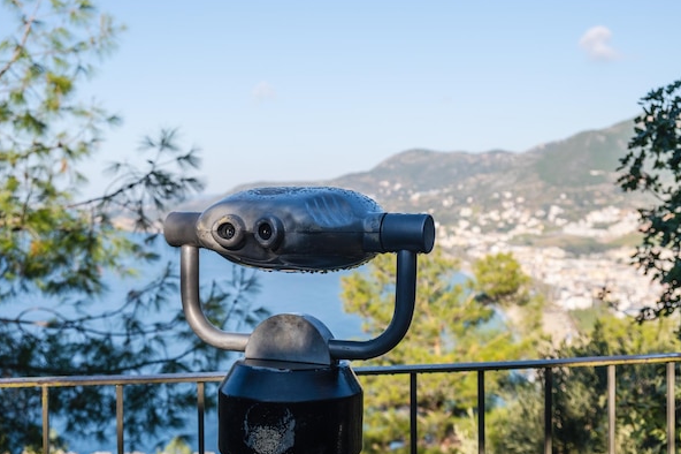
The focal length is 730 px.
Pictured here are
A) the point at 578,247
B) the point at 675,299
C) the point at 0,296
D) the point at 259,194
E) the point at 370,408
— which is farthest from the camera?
the point at 578,247

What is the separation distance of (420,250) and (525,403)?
604 centimetres

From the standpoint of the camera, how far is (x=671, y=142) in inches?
128

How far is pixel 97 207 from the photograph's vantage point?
483cm

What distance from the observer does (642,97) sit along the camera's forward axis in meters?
3.25

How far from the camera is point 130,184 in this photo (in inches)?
188

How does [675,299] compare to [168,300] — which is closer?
[675,299]

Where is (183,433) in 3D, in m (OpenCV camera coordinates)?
(-0.92, 1.21, 4.29)

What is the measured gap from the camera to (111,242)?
482 cm

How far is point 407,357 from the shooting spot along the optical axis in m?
10.7

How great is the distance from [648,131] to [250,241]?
2.82 metres

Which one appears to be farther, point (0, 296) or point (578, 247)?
point (578, 247)

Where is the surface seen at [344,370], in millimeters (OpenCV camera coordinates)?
(5, 194, 991)

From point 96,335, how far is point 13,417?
0.65 meters

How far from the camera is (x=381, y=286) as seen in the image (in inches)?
442

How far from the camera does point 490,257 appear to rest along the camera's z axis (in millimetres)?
11749

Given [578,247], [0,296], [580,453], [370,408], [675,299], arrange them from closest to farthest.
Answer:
1. [675,299]
2. [0,296]
3. [580,453]
4. [370,408]
5. [578,247]

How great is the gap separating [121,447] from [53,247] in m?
3.12

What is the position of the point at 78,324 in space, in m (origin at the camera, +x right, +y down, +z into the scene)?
(-1.65, 0.61, 4.60)

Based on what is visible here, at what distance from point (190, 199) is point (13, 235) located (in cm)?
111

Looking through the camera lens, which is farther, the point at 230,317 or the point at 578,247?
the point at 578,247

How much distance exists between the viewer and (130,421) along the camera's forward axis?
4.26 meters

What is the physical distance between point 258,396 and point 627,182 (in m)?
3.06
